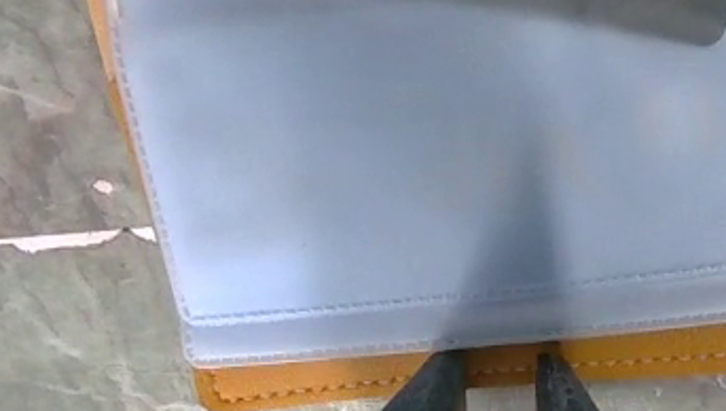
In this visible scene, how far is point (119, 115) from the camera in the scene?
0.514ft

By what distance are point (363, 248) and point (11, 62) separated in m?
0.065

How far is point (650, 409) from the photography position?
0.481ft

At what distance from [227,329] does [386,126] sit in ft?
0.137

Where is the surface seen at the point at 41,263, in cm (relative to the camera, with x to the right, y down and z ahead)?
(-5.4, 1.0, 17.0)

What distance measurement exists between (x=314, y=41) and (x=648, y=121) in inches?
1.88

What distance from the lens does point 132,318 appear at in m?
0.168

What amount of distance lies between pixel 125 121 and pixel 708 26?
9.2 centimetres

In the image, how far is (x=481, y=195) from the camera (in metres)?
0.132

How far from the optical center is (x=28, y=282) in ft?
0.563

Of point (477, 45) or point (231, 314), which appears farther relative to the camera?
point (231, 314)

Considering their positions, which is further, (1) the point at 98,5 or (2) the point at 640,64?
(1) the point at 98,5

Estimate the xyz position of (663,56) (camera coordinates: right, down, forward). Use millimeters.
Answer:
(41, -20, 120)

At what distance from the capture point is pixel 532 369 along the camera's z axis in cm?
14.5

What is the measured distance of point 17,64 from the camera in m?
0.159

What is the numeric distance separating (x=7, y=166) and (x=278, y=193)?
0.174 feet

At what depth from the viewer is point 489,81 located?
0.416 feet

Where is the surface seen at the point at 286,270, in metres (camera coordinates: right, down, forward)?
(-0.011, 0.010, 0.142)

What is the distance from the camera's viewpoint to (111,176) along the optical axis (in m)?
0.161

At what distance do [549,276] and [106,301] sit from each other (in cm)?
7.9
